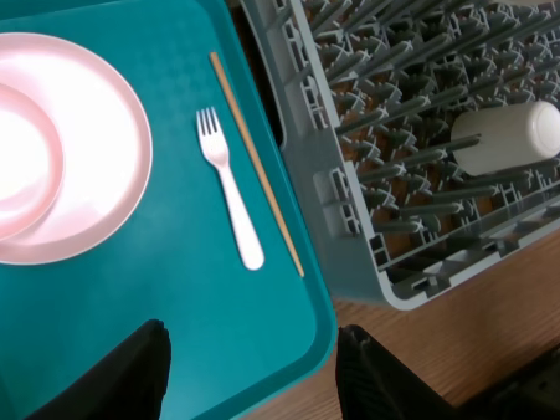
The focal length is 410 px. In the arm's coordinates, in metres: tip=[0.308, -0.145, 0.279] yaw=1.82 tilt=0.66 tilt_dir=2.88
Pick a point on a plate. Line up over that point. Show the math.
Plate: pixel (88, 101)
Going straight down, the gripper lands at: (138, 266)
Gap right in the image ~ -0.048 m
Gap up in the image ~ 0.143 m
Image right, in the arm's axes = (cos(yaw), sin(yaw)) = (cos(1.82), sin(1.82)) = (-0.247, 0.969)
Image up, in the arm's axes = (-sin(yaw), cos(yaw)) = (-0.969, -0.247)
Move = gap right * image right + gap up * image up = -0.048 * (-0.247, 0.969) + 0.143 * (-0.969, -0.247) = (-0.127, -0.082) m
New position = tip + move = (0.308, -0.145) + (-0.127, -0.082) = (0.181, -0.227) m
Length of the move = sqrt((-0.127)**2 + (-0.082)**2) = 0.151 m
Lined up already (within 0.02 m)? 0.151 >= 0.02, so no
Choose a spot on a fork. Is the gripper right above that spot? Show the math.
Fork: pixel (210, 132)
Going straight down, the gripper lands at: (138, 266)
Gap right in the image ~ 0.061 m
Gap up in the image ~ 0.127 m
Image right, in the arm's axes = (cos(yaw), sin(yaw)) = (cos(1.82), sin(1.82)) = (-0.247, 0.969)
Image up, in the arm's axes = (-sin(yaw), cos(yaw)) = (-0.969, -0.247)
Move = gap right * image right + gap up * image up = 0.061 * (-0.247, 0.969) + 0.127 * (-0.969, -0.247) = (-0.138, 0.028) m
New position = tip + move = (0.308, -0.145) + (-0.138, 0.028) = (0.170, -0.117) m
Length of the move = sqrt((-0.138)**2 + 0.028**2) = 0.141 m
Lined up (within 0.02 m)? 0.141 >= 0.02, so no
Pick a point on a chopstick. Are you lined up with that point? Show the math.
Chopstick: pixel (212, 55)
Going straight down, the gripper lands at: (138, 266)
Gap right in the image ~ 0.062 m
Gap up in the image ~ 0.205 m
Image right, in the arm's axes = (cos(yaw), sin(yaw)) = (cos(1.82), sin(1.82)) = (-0.247, 0.969)
Image up, in the arm's axes = (-sin(yaw), cos(yaw)) = (-0.969, -0.247)
Move = gap right * image right + gap up * image up = 0.062 * (-0.247, 0.969) + 0.205 * (-0.969, -0.247) = (-0.214, 0.009) m
New position = tip + move = (0.308, -0.145) + (-0.214, 0.009) = (0.094, -0.136) m
Length of the move = sqrt((-0.214)**2 + 0.009**2) = 0.214 m
Lined up (within 0.02 m)? 0.214 >= 0.02, so no
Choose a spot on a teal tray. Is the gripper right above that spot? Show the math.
Teal tray: pixel (39, 319)
Going straight down, the gripper lands at: (138, 266)
Gap right in the image ~ -0.078 m
Gap up in the image ~ -0.042 m
Image right, in the arm's axes = (cos(yaw), sin(yaw)) = (cos(1.82), sin(1.82)) = (-0.247, 0.969)
Image up, in the arm's axes = (-sin(yaw), cos(yaw)) = (-0.969, -0.247)
Move = gap right * image right + gap up * image up = -0.078 * (-0.247, 0.969) + (-0.042) * (-0.969, -0.247) = (0.060, -0.065) m
New position = tip + move = (0.308, -0.145) + (0.060, -0.065) = (0.368, -0.210) m
Length of the move = sqrt(0.060**2 + (-0.065)**2) = 0.088 m
Lined up (within 0.02 m)? 0.088 >= 0.02, so no
